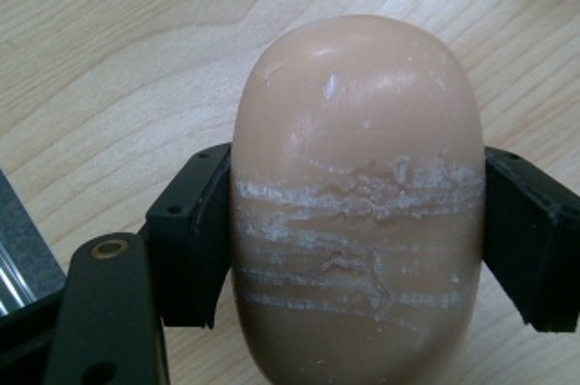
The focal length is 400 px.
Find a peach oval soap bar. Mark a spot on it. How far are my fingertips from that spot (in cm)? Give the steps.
Where the fingertips would meet: pixel (348, 174), depth ≈ 11.2 cm
Peach oval soap bar: pixel (357, 180), depth ≈ 6.9 cm
Forward = object depth − fingertip depth = 6.9 − 11.2 = -4.3 cm
Right of the fingertips ≈ -0.2 cm
Down from the fingertips ≈ 0.0 cm
Total distance = √(forward² + right² + down²) = √((-4.3)² + (-0.2)² + 0.0²) = 4.3 cm
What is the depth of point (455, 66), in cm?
7.7
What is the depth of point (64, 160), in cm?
12.8
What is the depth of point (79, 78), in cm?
12.7
